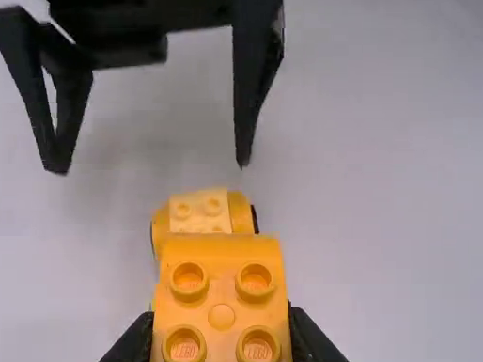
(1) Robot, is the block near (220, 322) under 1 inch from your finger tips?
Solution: yes
